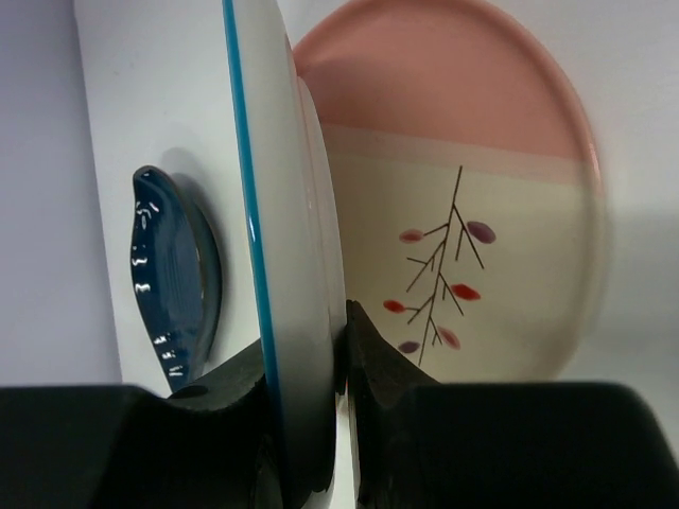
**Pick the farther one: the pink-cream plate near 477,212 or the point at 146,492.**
pink-cream plate near 477,212

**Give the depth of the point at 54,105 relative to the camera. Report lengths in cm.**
54.3

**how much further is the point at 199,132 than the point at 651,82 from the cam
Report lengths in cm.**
21.0

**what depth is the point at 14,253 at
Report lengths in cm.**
53.0

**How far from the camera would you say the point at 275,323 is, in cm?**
8.0

